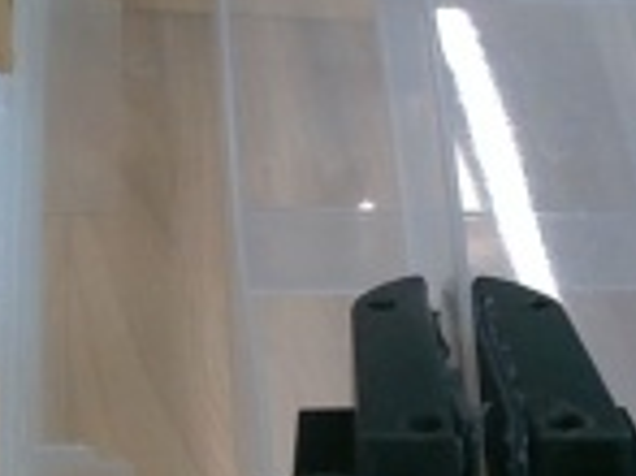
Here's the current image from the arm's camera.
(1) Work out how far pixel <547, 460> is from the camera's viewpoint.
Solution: It's roughly 7.5 cm from the lens.
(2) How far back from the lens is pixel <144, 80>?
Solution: Estimated at 34.7 cm.
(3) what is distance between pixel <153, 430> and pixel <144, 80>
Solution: It's about 13.4 cm.
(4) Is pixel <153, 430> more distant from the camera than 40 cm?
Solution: no
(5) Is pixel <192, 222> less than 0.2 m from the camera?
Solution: no
